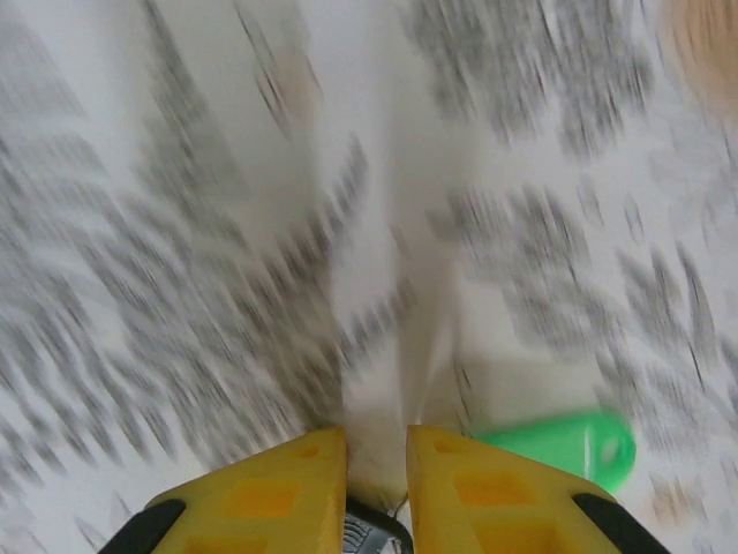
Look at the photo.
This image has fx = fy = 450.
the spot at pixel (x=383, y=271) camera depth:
8.7 cm.
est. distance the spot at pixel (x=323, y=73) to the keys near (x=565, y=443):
9.2 cm.
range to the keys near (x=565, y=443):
10.0 cm.
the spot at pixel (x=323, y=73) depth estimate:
7.8 cm.
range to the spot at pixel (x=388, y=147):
8.2 cm.
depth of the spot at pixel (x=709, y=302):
9.8 cm.
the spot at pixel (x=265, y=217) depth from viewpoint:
8.2 cm.
